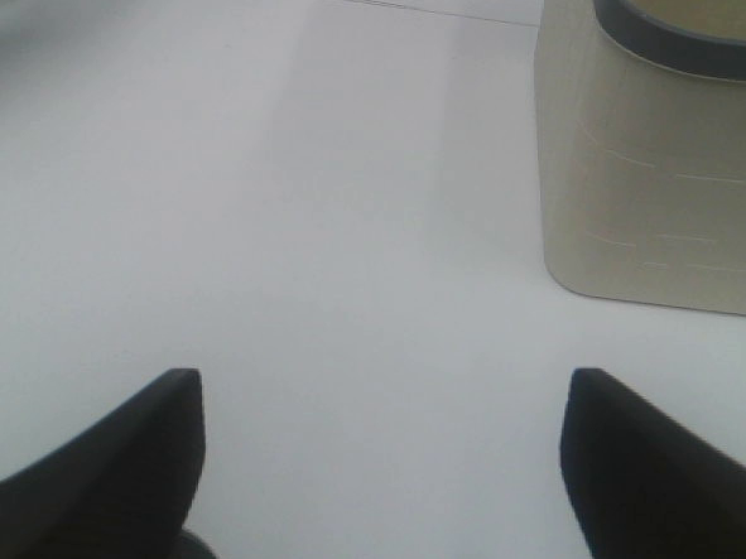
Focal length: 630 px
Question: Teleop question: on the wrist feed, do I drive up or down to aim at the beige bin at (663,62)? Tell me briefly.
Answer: Up from the camera's view.

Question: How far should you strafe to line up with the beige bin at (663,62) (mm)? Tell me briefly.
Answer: 138 mm to the right.

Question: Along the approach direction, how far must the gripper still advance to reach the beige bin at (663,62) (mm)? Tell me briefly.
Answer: 212 mm.

